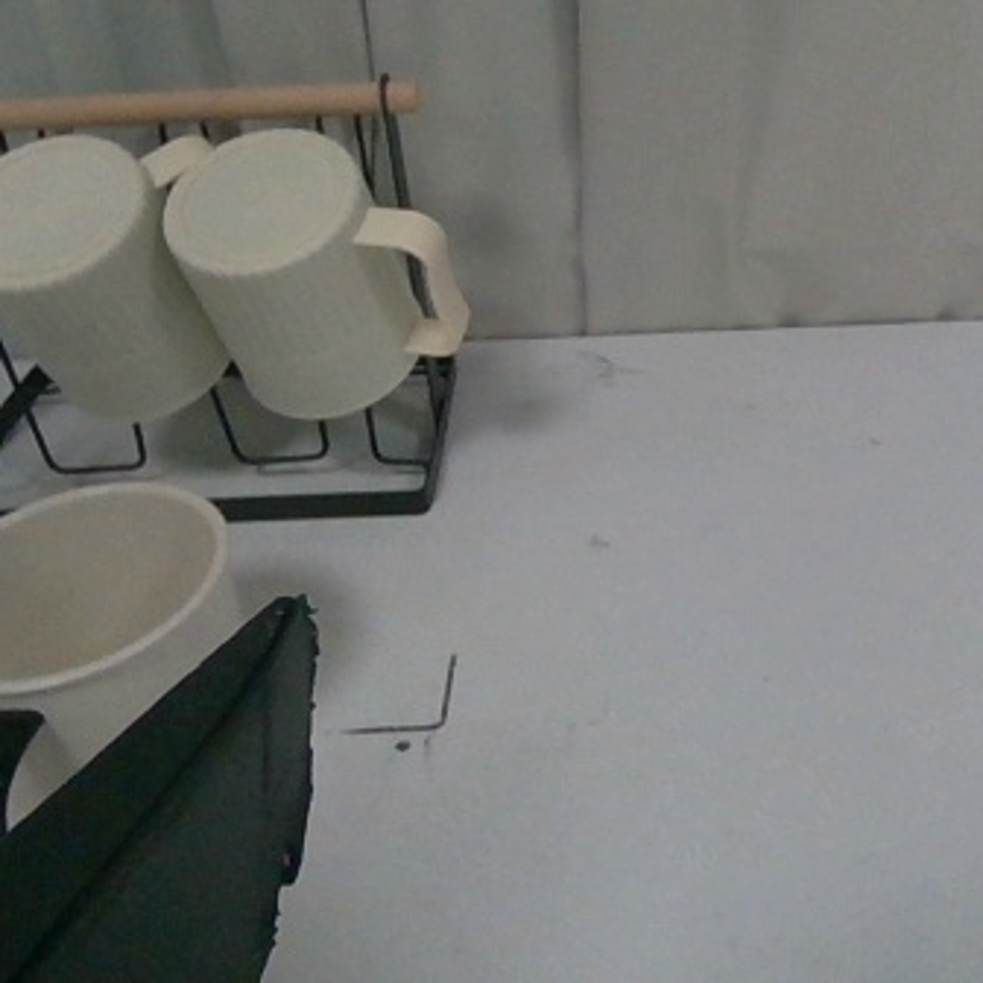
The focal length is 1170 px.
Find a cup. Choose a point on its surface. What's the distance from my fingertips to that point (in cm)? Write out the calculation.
Where the fingertips would meet: pixel (739, 603), depth ≈ 10.0 cm
Cup: pixel (51, 232), depth ≈ 42.5 cm
Forward = object depth - fingertip depth = 42.5 - 10.0 = 32.5 cm
Right of the fingertips ≈ -22.7 cm
Down from the fingertips ≈ -6.3 cm
Total distance = sqrt(forward^2 + right^2 + down^2) = sqrt(32.5^2 + (-22.7)^2 + (-6.3)^2) = 40.1 cm
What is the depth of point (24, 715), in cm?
32.5
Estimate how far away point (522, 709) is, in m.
0.428
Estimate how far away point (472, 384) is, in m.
0.624
